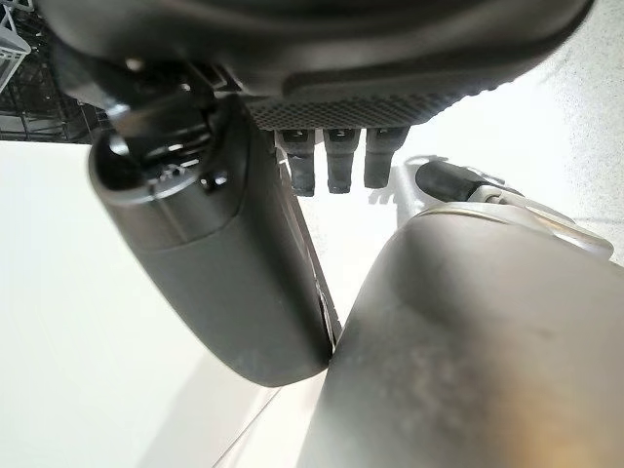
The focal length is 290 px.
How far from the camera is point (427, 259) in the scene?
99 mm

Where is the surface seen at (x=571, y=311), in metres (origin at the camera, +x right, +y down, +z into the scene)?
(0.071, 0.019, 0.080)

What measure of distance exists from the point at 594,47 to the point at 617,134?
154mm

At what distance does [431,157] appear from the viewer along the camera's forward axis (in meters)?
0.611

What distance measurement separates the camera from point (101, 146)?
0.176 feet

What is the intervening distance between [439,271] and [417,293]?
12 millimetres

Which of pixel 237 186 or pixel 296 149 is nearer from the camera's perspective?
pixel 237 186

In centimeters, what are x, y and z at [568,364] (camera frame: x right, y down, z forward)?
(5.5, 2.6, 6.3)

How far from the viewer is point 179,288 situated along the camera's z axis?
60mm

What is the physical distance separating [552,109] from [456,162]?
17.4cm

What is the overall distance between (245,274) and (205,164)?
0.023 m

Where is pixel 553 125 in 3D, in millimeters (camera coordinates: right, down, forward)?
(438, -214, 534)

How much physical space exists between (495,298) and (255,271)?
6.4 centimetres

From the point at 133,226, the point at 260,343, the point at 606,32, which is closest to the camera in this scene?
the point at 133,226

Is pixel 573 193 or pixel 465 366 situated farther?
pixel 573 193

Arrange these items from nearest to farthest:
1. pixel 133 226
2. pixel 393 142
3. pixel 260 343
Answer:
pixel 133 226, pixel 260 343, pixel 393 142

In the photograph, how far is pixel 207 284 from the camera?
6.0 cm

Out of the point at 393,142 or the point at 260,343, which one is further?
the point at 393,142

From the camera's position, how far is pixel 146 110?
0.048m

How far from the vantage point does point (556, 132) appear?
0.533 m

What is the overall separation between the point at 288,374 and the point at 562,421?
2.40 inches

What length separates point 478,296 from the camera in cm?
7.8

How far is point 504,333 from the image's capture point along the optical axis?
68 mm
